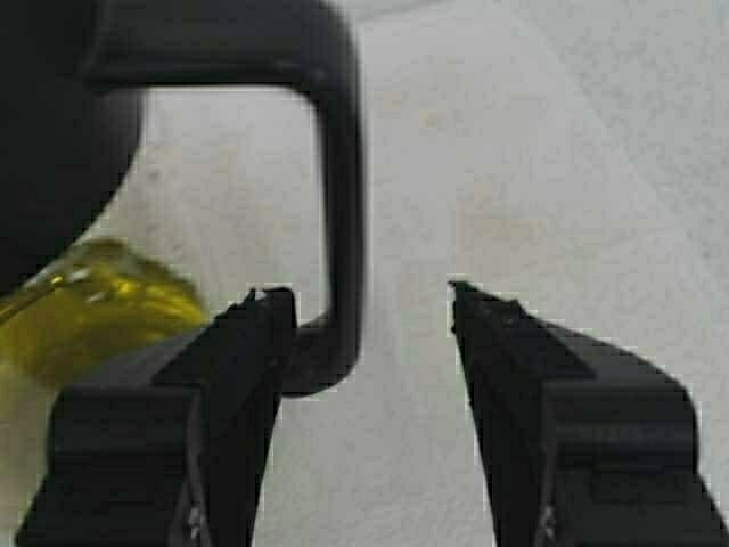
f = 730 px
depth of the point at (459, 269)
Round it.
26 centimetres
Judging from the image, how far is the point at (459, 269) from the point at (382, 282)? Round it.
3 centimetres
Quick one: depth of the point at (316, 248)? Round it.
28 centimetres
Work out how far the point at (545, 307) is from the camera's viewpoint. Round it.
26 centimetres
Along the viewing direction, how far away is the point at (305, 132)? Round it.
30 centimetres
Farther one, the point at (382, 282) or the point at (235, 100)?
The point at (235, 100)
